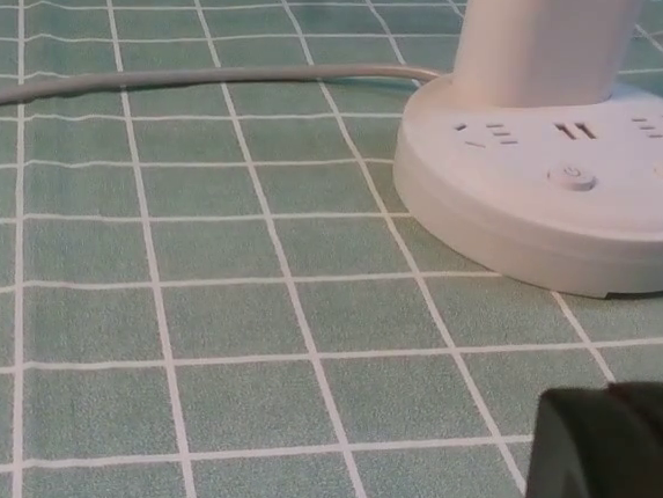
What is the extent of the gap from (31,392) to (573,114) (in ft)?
0.815

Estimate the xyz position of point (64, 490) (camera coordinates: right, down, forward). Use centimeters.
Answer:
(-7.5, 6.8, 29.0)

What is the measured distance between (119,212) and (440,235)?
0.406 feet

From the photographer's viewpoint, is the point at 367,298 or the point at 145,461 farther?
the point at 367,298

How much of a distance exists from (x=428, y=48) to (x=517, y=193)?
0.180 m

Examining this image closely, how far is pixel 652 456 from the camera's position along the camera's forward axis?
10.5 cm

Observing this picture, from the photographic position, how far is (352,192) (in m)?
0.429

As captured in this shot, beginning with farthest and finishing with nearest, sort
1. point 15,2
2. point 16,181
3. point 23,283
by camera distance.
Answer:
point 15,2
point 16,181
point 23,283

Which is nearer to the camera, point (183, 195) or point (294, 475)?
point (294, 475)

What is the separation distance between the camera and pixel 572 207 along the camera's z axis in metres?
0.386

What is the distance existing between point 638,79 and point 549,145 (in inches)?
5.96

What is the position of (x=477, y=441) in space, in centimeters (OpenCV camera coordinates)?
(4.4, 5.8, 32.8)

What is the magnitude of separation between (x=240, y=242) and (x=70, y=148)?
9.3 cm

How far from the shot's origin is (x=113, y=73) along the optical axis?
479mm

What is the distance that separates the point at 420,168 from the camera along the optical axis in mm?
409

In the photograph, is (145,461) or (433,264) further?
(433,264)

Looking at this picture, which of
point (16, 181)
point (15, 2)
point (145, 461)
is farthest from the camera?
point (15, 2)

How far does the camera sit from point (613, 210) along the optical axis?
38.7cm

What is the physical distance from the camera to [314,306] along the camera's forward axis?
1.211ft

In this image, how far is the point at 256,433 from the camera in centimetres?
31.8

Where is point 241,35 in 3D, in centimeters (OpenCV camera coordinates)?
(-4.6, -11.1, 53.6)

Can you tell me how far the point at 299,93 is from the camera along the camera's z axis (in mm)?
493

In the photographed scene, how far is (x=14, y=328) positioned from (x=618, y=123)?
0.255 meters
